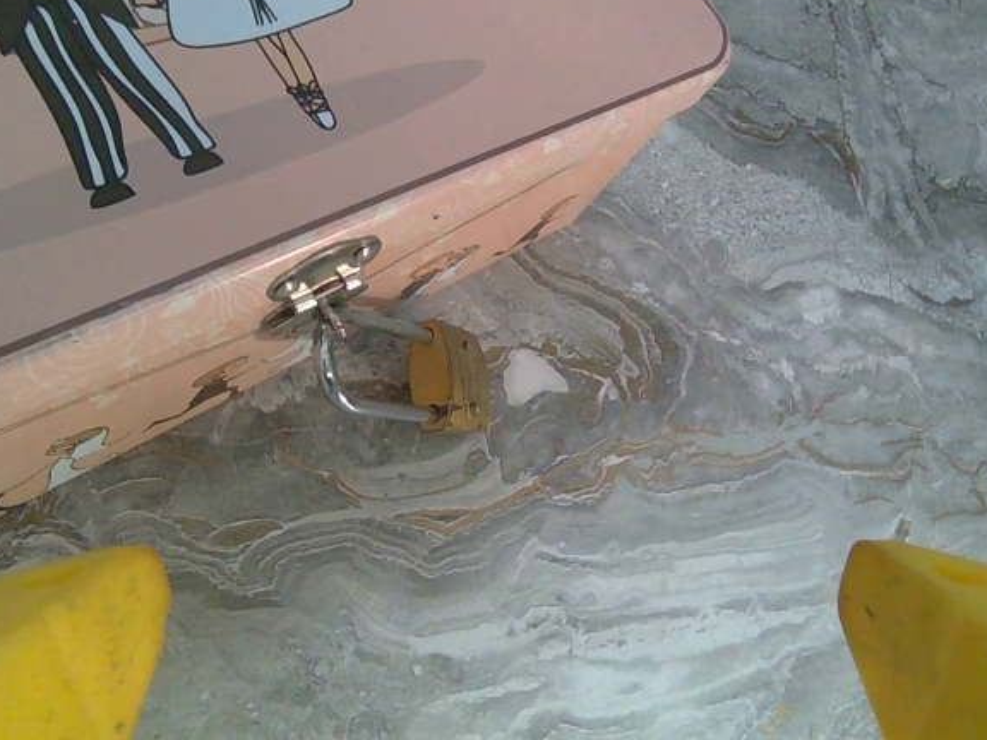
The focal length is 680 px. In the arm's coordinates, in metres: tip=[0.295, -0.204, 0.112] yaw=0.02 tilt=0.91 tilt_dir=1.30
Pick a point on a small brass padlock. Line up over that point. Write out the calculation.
Small brass padlock: pixel (451, 384)
Where the gripper would land: (375, 602)
Gap right in the image ~ 0.011 m
Gap up in the image ~ 0.053 m
Image right, in the arm's axes = (cos(yaw), sin(yaw)) = (cos(0.02), sin(0.02)) = (1.000, 0.020)
Image up, in the arm's axes = (-sin(yaw), cos(yaw)) = (-0.020, 1.000)
Move = gap right * image right + gap up * image up = 0.011 * (1.000, 0.020) + 0.053 * (-0.020, 1.000) = (0.010, 0.053) m
Goal = tip + move = (0.295, -0.204) + (0.010, 0.053) = (0.305, -0.151) m
Distance to move = sqrt(0.010**2 + 0.053**2) = 0.054 m
Lined up before moving (within 0.02 m)? 0.054 >= 0.02, so no
